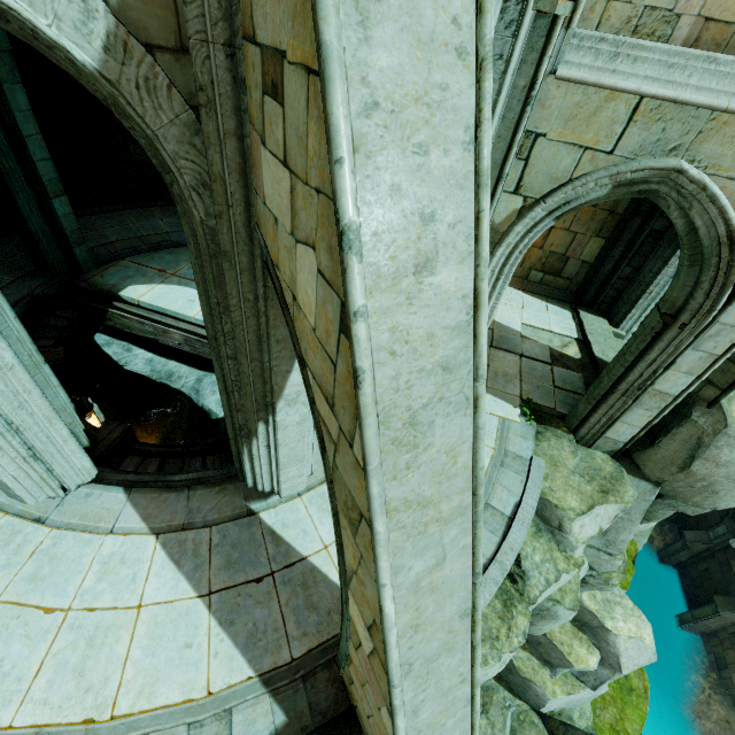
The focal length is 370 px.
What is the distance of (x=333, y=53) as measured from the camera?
1.28 m

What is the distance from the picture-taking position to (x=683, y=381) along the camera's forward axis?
625 cm

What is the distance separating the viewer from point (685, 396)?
699 centimetres

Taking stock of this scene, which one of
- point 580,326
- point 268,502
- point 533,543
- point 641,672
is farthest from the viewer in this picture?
point 641,672

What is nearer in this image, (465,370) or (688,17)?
(465,370)

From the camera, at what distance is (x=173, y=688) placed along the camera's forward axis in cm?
426

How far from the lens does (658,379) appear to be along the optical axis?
249 inches

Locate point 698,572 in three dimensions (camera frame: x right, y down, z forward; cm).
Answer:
(1821, 1127, 2020)

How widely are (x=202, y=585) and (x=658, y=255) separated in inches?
494

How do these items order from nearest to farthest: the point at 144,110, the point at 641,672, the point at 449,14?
the point at 449,14 → the point at 144,110 → the point at 641,672

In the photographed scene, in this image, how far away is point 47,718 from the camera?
13.0ft

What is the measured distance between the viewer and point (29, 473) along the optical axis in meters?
5.04

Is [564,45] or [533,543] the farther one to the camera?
[533,543]

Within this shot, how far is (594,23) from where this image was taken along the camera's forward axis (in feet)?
14.5

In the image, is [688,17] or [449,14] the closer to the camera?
[449,14]

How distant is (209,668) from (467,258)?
17.9 ft

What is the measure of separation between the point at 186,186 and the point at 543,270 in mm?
11593

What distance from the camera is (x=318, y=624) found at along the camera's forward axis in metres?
4.89

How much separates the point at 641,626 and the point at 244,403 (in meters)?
14.8

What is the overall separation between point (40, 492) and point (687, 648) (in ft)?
92.4

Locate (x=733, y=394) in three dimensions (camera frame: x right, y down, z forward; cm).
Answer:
(656, 48, 659)

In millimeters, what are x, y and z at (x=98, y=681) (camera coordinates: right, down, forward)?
(-3089, 3602, 4215)

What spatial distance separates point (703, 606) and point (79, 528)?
87.3ft
